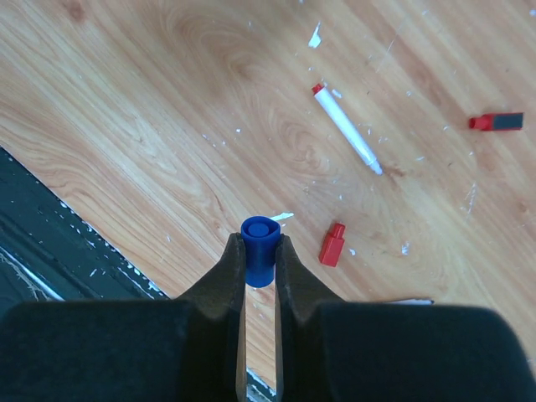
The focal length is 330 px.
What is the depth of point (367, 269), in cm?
27.0
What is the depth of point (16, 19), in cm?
23.2
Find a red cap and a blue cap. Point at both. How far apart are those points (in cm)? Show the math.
Red cap: at (333, 242), depth ≈ 25.4 cm
Blue cap: at (260, 230), depth ≈ 13.6 cm
Difference across the image ≈ 5.9 cm
Depth difference = 25.4 - 13.6 = 11.8 cm
Total distance = √(difference across the image² + depth difference²) = √(5.9² + 11.8²) = 13.2 cm
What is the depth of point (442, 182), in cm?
25.7
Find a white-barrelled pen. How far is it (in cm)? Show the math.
Pixel: (322, 95)
Edges: (316, 86), (382, 174)
Apparent size = √((382 - 316)² + (174 - 86)²) = 110 px
True size ≈ 8.3 cm
Distance from the camera = focal length × true size / apparent size = 330 × 8.3 / 110 = 24.9 cm
